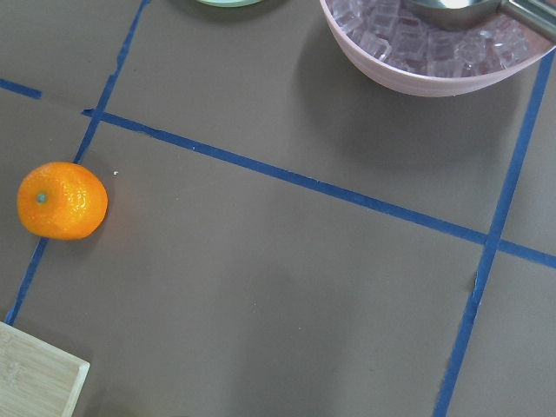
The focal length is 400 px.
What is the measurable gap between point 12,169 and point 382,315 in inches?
15.80

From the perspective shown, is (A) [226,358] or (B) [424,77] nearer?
(B) [424,77]

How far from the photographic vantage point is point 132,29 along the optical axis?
1.405 ft

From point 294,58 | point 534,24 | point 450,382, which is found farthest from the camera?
point 294,58

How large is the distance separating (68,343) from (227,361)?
0.518 ft

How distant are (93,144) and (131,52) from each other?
0.106 m

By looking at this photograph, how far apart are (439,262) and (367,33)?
0.207m

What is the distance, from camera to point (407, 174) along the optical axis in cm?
36.6

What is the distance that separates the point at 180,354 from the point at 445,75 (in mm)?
334

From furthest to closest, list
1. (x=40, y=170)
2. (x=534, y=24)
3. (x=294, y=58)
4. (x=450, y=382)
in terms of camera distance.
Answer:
(x=294, y=58) > (x=40, y=170) > (x=450, y=382) > (x=534, y=24)

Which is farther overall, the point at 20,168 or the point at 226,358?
the point at 20,168

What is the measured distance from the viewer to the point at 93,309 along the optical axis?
38.8 cm

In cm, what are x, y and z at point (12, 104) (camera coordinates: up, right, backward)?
(11.1, -28.9, -43.4)

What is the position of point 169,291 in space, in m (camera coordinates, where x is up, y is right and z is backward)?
(-0.080, -0.103, -0.380)

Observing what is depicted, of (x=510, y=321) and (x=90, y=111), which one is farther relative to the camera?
(x=90, y=111)

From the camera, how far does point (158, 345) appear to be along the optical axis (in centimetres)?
37.4

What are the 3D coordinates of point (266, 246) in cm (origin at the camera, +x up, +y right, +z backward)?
(-3.6, -1.2, -37.4)

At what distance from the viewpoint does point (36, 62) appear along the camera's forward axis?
438 millimetres

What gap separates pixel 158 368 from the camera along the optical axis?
37.1 centimetres

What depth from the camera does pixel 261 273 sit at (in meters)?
0.371

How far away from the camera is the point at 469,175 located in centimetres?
35.9

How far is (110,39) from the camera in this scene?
0.430 metres

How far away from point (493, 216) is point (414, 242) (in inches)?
2.81
